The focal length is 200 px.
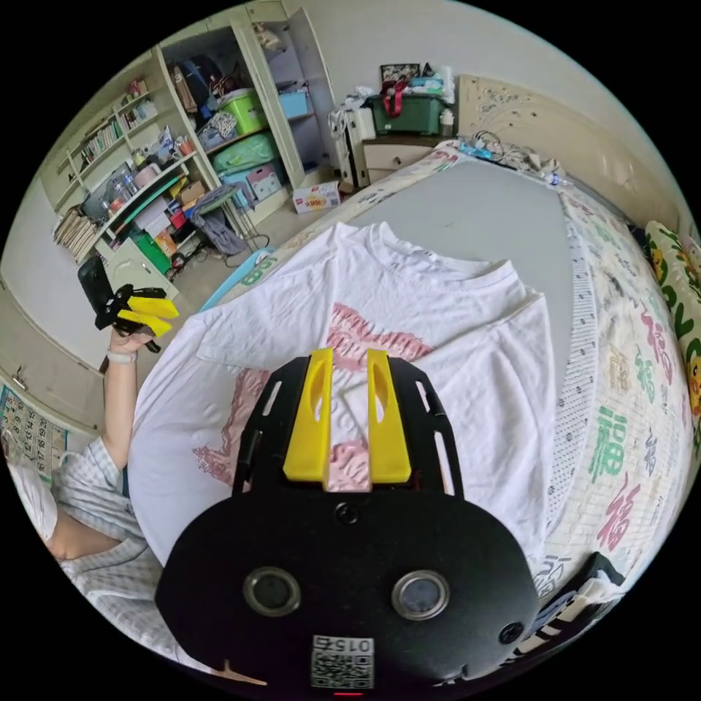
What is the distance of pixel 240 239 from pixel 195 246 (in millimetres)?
1002

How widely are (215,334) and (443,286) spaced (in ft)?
1.455

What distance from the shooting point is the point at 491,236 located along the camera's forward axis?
1.222 ft

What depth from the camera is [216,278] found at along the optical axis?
5.417 feet

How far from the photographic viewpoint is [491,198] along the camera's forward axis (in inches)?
18.72

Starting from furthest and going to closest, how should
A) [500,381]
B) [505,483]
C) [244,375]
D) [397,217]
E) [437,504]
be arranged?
[397,217]
[244,375]
[500,381]
[505,483]
[437,504]

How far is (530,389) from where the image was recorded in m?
0.207

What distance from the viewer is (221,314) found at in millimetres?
391

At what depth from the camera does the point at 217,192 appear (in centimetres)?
111.8

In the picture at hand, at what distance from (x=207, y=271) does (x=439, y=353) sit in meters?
2.377

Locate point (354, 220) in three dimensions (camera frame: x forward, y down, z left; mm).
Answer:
(483, -356, -16)

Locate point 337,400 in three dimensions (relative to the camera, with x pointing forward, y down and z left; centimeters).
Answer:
(26.2, 6.0, 1.4)

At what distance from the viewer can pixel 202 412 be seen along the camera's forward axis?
29.3cm

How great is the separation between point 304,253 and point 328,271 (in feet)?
0.301

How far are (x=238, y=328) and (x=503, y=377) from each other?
44.7 centimetres

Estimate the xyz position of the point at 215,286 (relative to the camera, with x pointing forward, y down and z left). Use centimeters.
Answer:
(159.6, -61.9, 121.2)

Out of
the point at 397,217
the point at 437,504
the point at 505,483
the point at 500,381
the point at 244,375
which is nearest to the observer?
the point at 437,504

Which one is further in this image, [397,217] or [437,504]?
[397,217]

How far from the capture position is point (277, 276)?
16.09 inches

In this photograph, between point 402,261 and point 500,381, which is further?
point 402,261

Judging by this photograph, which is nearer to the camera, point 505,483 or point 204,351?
point 505,483

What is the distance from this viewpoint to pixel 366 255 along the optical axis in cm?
38.8

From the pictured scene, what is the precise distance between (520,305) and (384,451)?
36.3cm
